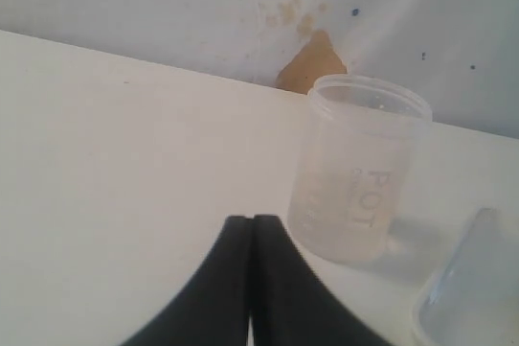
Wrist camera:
Lengthwise, the frosted cup comes in at around 166 millimetres.
The span of the frosted cup from edge to edge is 86 millimetres.
The estimated depth of the frosted cup from the camera is 361 millimetres.
